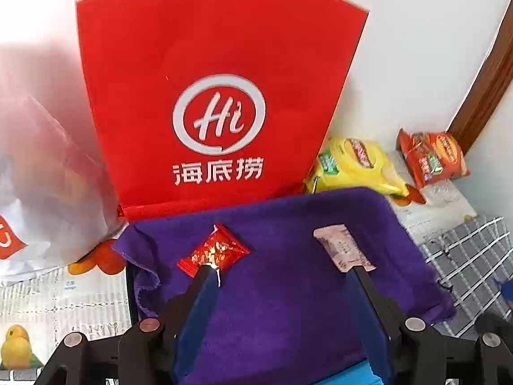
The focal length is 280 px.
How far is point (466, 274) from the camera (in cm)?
34.8
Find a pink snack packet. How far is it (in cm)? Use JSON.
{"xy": [342, 248], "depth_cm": 32.6}
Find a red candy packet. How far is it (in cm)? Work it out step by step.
Pixel: (212, 250)
Edges: (200, 244), (225, 270)
Size in the image = √((225 − 200)² + (270 − 244)²) = 36 px
Actual size ≈ 4.0 cm
Distance = focal length × actual size ÷ size in the image = 280 × 4.0 ÷ 36 = 31.1 cm
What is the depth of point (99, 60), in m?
0.150
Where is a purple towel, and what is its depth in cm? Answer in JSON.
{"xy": [286, 293], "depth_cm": 29.4}
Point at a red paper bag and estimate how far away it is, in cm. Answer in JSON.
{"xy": [220, 96], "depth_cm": 21.8}
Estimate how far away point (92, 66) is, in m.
0.151
